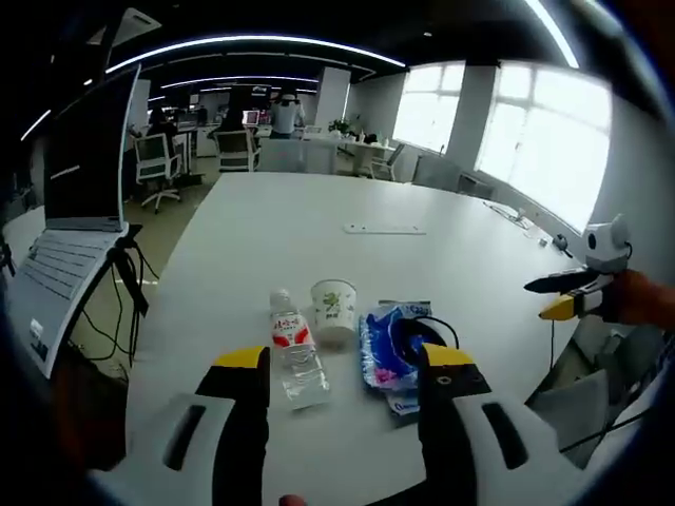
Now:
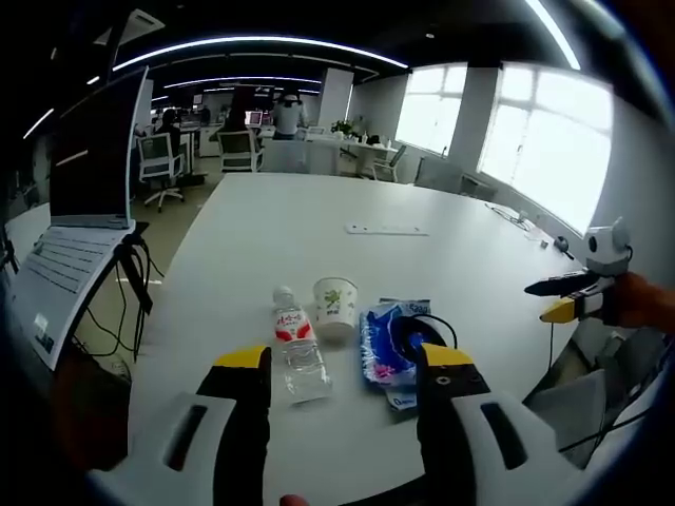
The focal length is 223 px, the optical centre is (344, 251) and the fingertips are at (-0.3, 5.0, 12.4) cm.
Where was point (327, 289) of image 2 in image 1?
[326, 291]
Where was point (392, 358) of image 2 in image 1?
[393, 362]
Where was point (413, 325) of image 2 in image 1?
[414, 327]
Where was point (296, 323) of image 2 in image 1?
[294, 328]
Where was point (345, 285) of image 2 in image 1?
[344, 287]
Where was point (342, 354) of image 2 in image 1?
[341, 359]
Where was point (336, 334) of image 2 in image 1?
[336, 338]
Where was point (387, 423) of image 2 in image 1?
[388, 428]
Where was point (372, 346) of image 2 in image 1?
[373, 350]
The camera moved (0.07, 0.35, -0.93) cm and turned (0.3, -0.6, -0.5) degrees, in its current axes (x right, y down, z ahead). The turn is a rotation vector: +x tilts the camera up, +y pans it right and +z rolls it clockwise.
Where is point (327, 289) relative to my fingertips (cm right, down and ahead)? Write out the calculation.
In image 1: (326, 291)
Lens distortion: small
With the camera's turn undone = (326, 291) rotated by (-0.3, 0.6, 0.5) degrees = (328, 292)
Disparity in y = 292 - 289 = 3 px, too small to triangulate
Depth by eye ≈ 33.1 cm
Right of the camera = (x - centre x) × depth / focal length = (327 - 344) × 33.1 / 223 = -2.5 cm
Down from the camera = (y - centre y) × depth / focal length = (289 - 251) × 33.1 / 223 = 5.6 cm
Offset = (right, down, depth) - fingertips = (-2.5, 5.6, 33.1) - (-0.3, 5.0, 12.4) = (-2.2, 0.6, 20.7) cm
Between the fingers? no
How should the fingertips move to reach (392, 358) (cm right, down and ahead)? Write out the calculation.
In image 1: (393, 362)
Lens distortion: too large to triangulate
Depth by eye ≈ 27.4 cm
Right of the camera ≈ 6.7 cm
Down from the camera ≈ 14.7 cm
Offset = (right, down, depth) - fingertips = (6.7, 14.7, 27.4) - (-0.3, 5.0, 12.4) = (7.0, 9.7, 15.0) cm
Between the fingers? no
